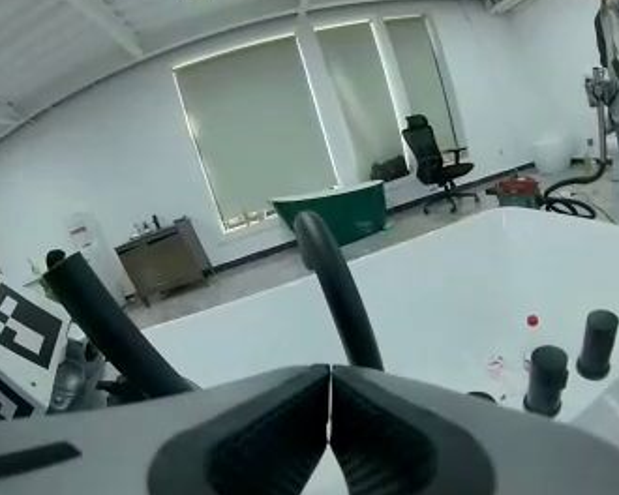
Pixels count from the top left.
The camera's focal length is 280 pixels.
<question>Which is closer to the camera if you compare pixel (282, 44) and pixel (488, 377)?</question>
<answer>pixel (488, 377)</answer>
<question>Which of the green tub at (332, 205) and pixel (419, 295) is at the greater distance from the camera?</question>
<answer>green tub at (332, 205)</answer>
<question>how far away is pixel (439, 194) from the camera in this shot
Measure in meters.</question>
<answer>3.42</answer>
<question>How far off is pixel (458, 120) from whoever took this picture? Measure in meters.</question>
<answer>3.36</answer>
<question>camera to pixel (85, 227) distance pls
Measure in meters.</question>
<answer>3.00</answer>
